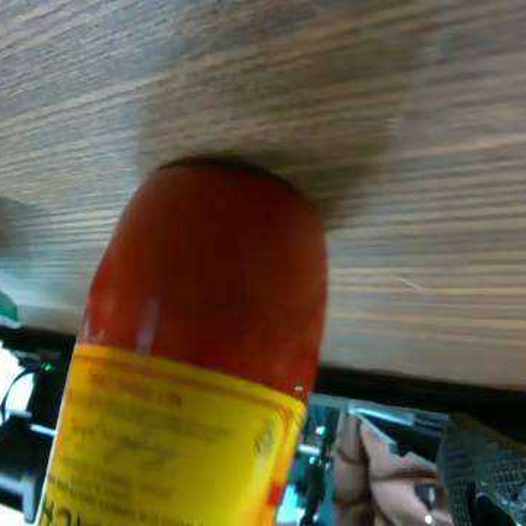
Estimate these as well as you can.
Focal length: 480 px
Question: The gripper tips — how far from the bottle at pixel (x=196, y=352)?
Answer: 0.7 in

